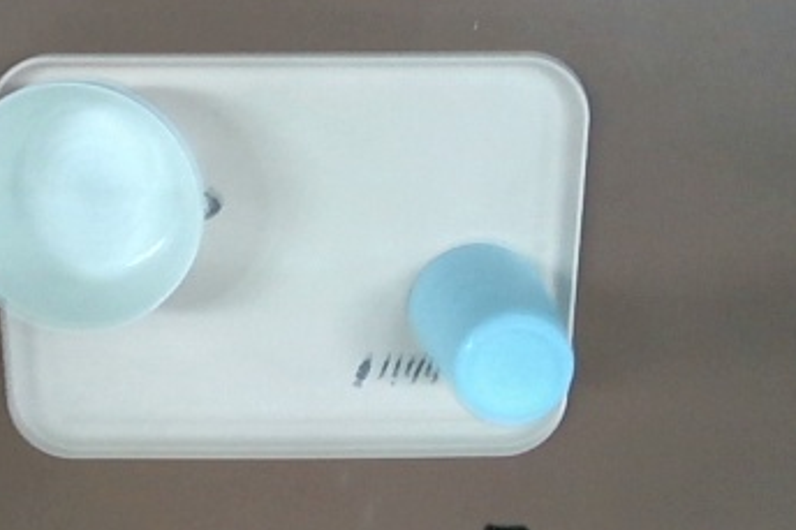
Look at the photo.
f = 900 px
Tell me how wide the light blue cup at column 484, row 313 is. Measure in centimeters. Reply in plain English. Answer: To grasp the light blue cup at column 484, row 313, the gripper must open about 6.1 cm.
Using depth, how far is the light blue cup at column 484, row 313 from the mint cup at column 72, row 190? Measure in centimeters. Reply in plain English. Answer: The distance separating the light blue cup at column 484, row 313 and the mint cup at column 72, row 190 is roughly 21.0 cm.
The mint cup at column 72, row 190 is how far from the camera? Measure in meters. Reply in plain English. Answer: The z-distance from the camera to the mint cup at column 72, row 190 is 0.451 m.
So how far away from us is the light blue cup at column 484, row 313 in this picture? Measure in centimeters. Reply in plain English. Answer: The depth of the light blue cup at column 484, row 313 is 41.2 cm.
